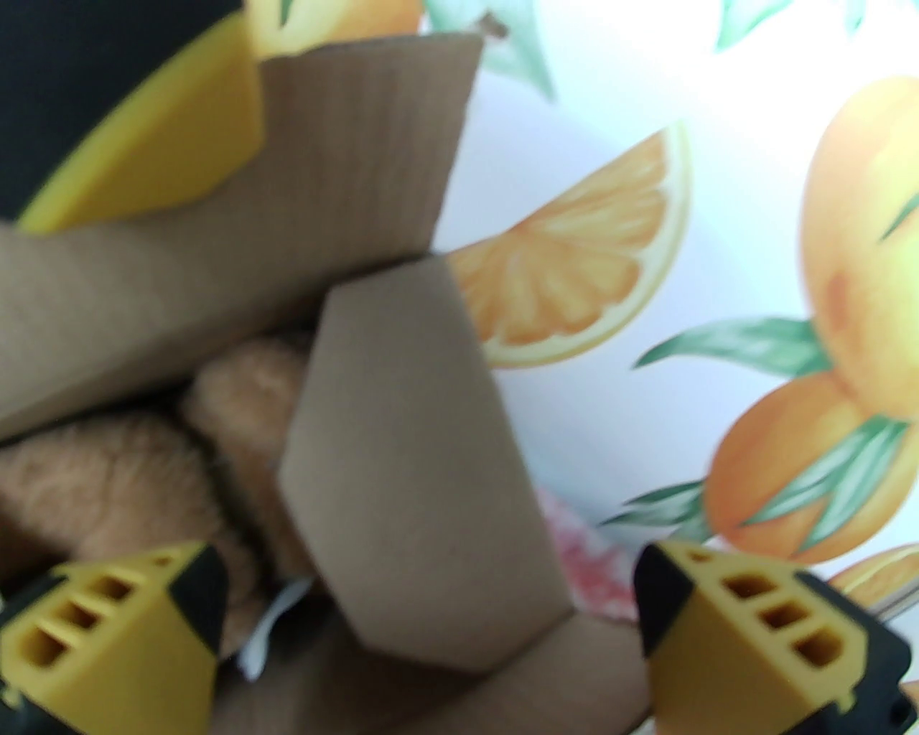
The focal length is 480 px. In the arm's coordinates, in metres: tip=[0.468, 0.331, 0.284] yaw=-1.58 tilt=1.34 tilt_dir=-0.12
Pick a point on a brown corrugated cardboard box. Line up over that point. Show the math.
Brown corrugated cardboard box: at (413, 504)
Where the gripper would land: (388, 614)
Error right in the image ≈ 0.000 m
Error up in the image ≈ 0.027 m
Image right, in the arm's axes = (cos(yaw), sin(yaw)) = (cos(-1.58), sin(-1.58)) = (-0.009, -1.000)
Image up, in the arm's axes = (-sin(yaw), cos(yaw)) = (1.000, -0.009)
Move = error right * image right + error up * image up = 0.000 * (-0.009, -1.000) + 0.027 * (1.000, -0.009) = (0.027, 0.000) m
Target = tip + move = (0.468, 0.331) + (0.027, 0.000) = (0.495, 0.331) m
Length of the move = sqrt(0.027^2 + 0.000^2) = 0.027 m
Already lined up (within 0.02 m)? 0.027 >= 0.02, so no
